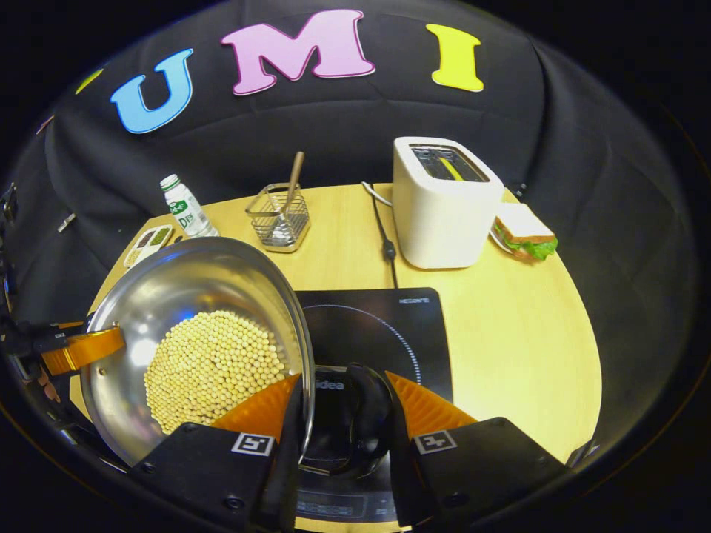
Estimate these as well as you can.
point (308, 202) distance from viewpoint (centimetres)	54.6
distance between point (308, 202) and point (486, 126) (centimetres)	60.5
point (411, 337) camera distance (centimetres)	24.3
